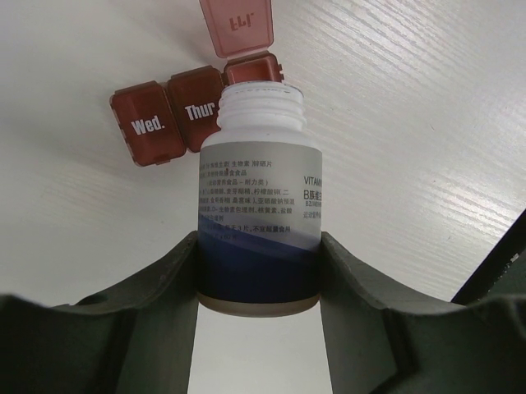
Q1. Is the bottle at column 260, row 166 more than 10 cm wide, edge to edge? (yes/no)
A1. No.

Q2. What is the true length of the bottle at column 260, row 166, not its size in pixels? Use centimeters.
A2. Looks like 8.4 cm.

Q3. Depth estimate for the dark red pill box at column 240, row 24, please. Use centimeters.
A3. 13.7 cm from the camera.

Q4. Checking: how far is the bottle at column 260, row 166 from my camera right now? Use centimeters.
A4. Maybe 11.1 cm.

